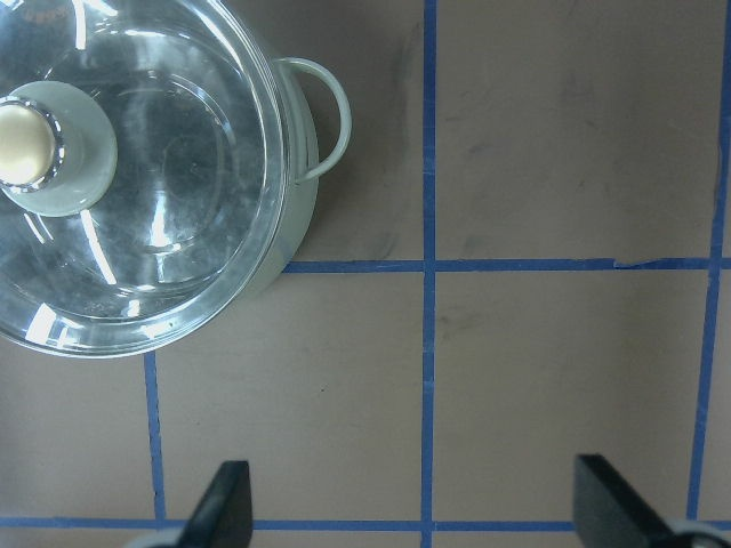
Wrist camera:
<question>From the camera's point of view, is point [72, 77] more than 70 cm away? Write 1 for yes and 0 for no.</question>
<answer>0</answer>
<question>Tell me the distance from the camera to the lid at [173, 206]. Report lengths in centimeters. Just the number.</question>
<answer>35.9</answer>
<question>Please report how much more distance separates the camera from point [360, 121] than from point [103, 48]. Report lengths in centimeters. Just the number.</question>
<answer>7.9</answer>
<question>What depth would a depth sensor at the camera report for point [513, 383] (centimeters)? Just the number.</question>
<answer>45.7</answer>
